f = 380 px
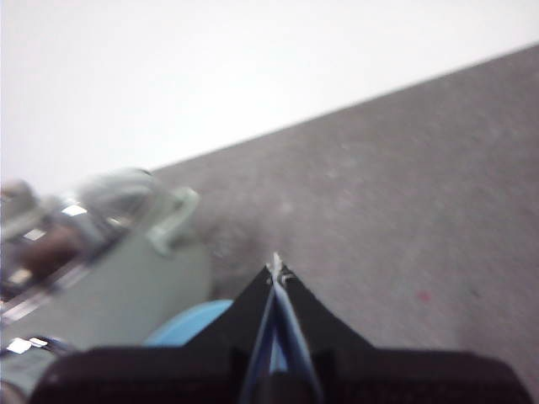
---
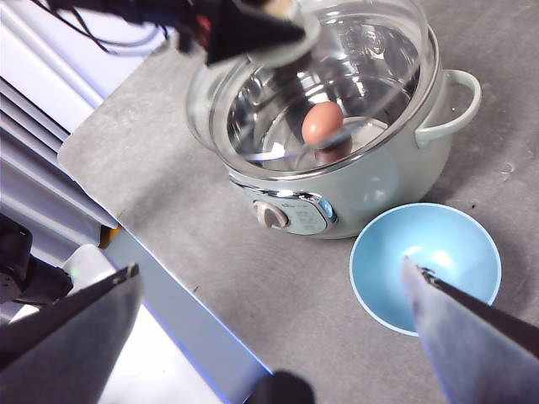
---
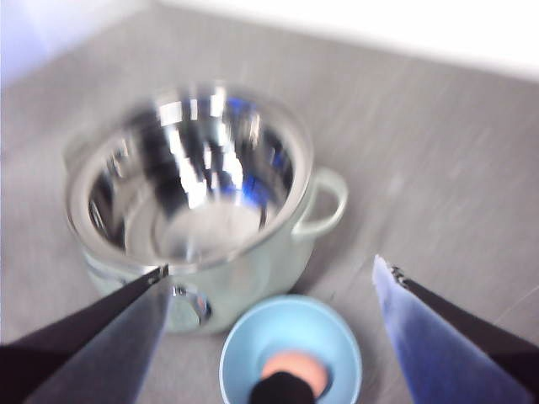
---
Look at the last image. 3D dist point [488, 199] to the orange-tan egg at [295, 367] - 328 mm
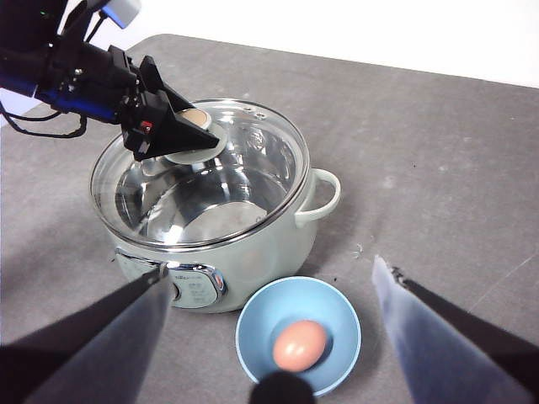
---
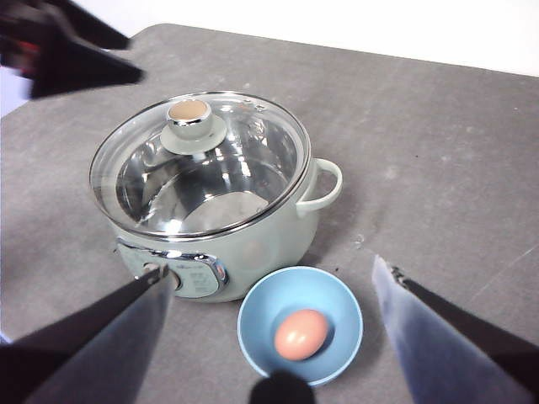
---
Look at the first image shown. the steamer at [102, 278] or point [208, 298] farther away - point [208, 298]
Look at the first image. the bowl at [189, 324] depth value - 318 mm
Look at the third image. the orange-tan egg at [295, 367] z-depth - 339 mm
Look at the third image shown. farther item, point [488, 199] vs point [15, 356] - point [488, 199]
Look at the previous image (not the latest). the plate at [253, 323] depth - 397 mm
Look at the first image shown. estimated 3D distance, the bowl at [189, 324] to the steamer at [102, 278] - 80 mm
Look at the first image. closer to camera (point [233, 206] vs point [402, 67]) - point [233, 206]
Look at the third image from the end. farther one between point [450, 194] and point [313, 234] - point [450, 194]
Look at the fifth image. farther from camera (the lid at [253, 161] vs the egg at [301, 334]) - the lid
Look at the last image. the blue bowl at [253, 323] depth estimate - 394 mm
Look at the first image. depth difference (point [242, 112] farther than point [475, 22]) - 169 mm
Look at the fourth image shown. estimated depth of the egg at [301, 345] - 374 mm
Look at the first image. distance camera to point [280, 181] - 603 mm
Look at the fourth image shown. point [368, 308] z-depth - 432 mm
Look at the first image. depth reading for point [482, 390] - 53 mm
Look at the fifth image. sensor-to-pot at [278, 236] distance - 383 mm
